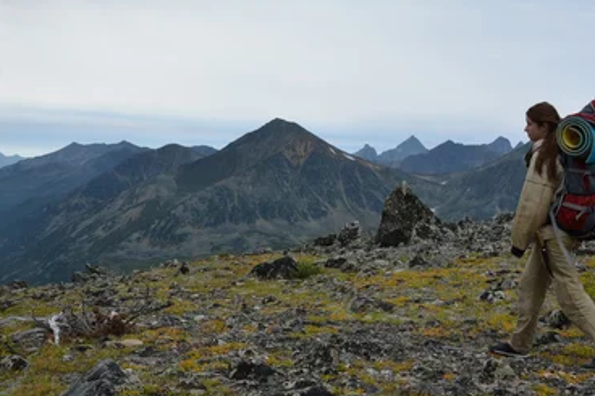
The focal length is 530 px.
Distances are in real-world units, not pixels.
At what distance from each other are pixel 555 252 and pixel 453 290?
842cm

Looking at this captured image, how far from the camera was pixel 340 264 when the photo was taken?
25.4 metres

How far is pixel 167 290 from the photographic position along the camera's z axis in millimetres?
21458

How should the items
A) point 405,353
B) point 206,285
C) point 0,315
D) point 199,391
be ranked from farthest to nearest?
point 206,285
point 0,315
point 405,353
point 199,391

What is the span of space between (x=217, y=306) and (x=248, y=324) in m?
3.27

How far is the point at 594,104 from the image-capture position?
8.90 metres

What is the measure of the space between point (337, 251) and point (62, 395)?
23631 mm

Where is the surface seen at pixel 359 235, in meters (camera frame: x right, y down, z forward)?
(4.33, 2.56, 35.96)

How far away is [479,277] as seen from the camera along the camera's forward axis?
749 inches

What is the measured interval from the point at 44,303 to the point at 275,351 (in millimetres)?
13267

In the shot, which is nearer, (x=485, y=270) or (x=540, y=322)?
(x=540, y=322)

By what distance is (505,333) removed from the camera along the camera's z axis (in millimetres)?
12054

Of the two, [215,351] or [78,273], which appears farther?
[78,273]

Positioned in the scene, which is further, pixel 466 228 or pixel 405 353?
pixel 466 228

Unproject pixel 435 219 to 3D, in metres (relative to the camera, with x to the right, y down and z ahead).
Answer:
(9.24, 1.43, 34.45)

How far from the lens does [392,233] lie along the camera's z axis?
3153cm

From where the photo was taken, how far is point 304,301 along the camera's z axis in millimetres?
17790

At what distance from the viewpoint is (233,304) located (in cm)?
1766

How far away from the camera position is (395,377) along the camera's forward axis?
31.0 feet

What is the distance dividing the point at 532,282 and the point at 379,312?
19.0 feet

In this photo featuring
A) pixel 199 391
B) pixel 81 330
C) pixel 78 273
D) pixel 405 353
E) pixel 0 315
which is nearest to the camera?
pixel 199 391

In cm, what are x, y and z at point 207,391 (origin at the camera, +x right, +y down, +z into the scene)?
(-144, 320, 906)

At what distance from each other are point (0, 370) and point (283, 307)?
7.91m
